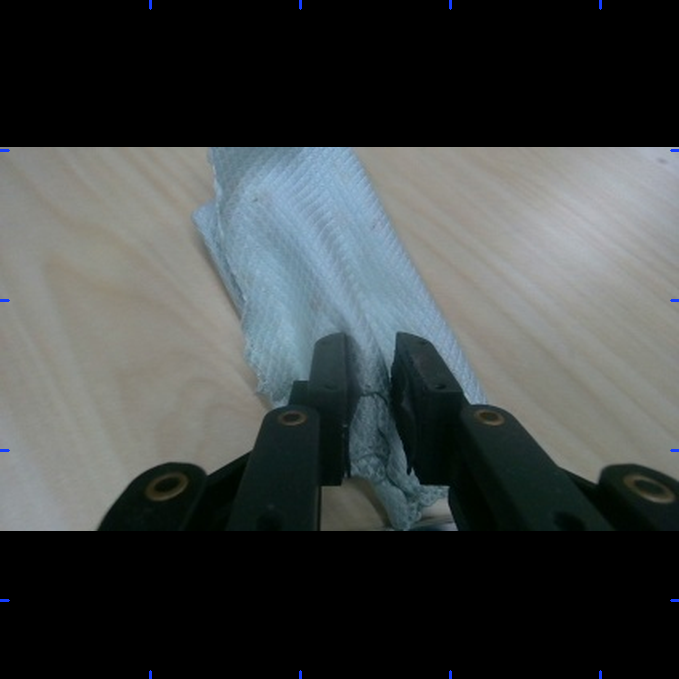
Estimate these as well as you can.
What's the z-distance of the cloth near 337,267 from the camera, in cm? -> 11.0
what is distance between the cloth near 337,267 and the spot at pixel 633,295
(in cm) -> 12.1
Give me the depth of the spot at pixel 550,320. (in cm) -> 13.1
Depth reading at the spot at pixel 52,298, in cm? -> 12.5
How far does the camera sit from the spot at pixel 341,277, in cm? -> 10.9
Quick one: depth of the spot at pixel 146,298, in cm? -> 12.7
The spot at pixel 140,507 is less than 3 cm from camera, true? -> no
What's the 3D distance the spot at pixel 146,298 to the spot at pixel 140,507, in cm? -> 9.4
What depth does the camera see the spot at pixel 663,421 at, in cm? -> 11.9
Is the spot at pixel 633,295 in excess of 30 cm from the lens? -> no
